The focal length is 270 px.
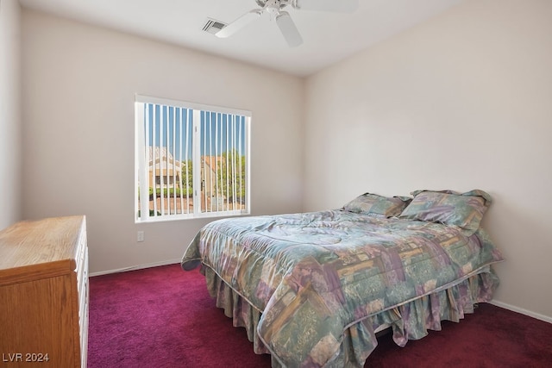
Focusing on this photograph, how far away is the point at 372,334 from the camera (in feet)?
4.69

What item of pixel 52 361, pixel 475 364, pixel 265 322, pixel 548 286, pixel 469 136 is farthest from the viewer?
pixel 469 136

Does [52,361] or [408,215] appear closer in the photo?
[52,361]

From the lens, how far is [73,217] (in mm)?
2055

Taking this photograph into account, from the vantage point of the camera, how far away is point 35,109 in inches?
105

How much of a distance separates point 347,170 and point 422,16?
185 cm

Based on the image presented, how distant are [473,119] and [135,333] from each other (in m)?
3.24

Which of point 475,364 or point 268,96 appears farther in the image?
point 268,96

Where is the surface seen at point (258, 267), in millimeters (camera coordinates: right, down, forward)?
(-106, 501, 1632)

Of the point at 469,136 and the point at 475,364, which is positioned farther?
the point at 469,136

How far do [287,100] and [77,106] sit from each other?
274cm

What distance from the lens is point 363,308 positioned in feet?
4.64

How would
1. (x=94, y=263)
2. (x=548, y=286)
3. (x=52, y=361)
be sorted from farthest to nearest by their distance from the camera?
1. (x=94, y=263)
2. (x=548, y=286)
3. (x=52, y=361)

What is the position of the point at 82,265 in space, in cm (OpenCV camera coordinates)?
(-97, 41, 137)

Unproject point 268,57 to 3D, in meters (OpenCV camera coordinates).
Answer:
(-0.10, -1.70, 3.66)

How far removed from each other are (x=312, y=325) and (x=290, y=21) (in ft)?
6.89

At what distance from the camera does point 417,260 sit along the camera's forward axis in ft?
5.66

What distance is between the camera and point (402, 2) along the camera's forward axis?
2.48 metres

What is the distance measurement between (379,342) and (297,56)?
131 inches

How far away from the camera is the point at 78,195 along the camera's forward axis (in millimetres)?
2861

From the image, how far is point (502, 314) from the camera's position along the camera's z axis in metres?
2.16

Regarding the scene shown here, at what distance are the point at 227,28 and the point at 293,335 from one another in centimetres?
225

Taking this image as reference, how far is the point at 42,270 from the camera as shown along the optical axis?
0.85 metres
